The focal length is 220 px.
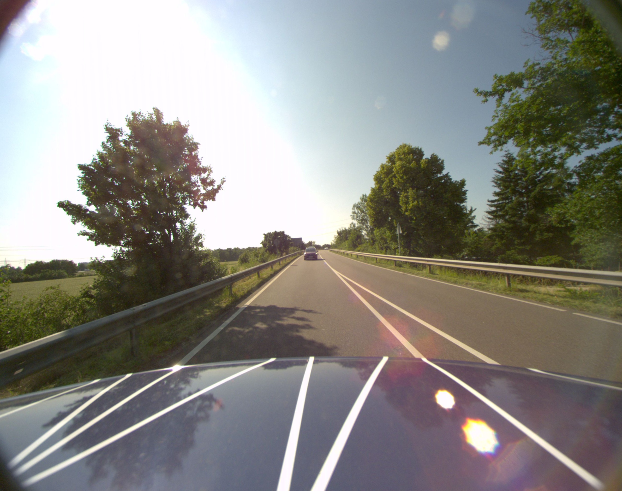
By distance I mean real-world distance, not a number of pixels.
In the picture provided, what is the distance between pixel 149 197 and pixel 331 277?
895 cm

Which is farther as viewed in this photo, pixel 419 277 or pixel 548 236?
pixel 548 236

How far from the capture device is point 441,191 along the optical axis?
1531 centimetres

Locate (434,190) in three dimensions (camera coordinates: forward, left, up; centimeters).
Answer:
(1671, -934, 436)

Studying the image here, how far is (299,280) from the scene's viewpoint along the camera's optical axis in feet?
36.6

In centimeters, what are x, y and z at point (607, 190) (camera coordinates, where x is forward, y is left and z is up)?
(666, -902, 175)

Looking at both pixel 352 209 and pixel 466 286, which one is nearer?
pixel 466 286

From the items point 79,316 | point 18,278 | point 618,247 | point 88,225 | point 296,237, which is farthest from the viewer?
point 18,278

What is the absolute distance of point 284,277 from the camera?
1252cm

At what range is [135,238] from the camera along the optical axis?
7606 millimetres

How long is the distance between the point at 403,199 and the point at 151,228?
1488 centimetres

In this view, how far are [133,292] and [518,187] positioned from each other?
141ft

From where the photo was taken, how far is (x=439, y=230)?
15413 millimetres

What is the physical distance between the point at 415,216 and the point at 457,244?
13.7 ft

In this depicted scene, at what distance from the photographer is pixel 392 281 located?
9.76 m

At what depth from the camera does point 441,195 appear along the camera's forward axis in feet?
51.0

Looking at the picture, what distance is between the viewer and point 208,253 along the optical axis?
10.4 meters

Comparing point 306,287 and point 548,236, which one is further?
point 548,236

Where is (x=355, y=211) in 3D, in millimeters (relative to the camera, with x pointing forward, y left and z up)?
(34931, -6847, 5893)

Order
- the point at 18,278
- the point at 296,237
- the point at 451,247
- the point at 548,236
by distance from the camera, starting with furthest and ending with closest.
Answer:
the point at 18,278 → the point at 296,237 → the point at 548,236 → the point at 451,247

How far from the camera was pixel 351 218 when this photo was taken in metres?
34.9

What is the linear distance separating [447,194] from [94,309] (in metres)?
19.1

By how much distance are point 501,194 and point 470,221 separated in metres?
6.70
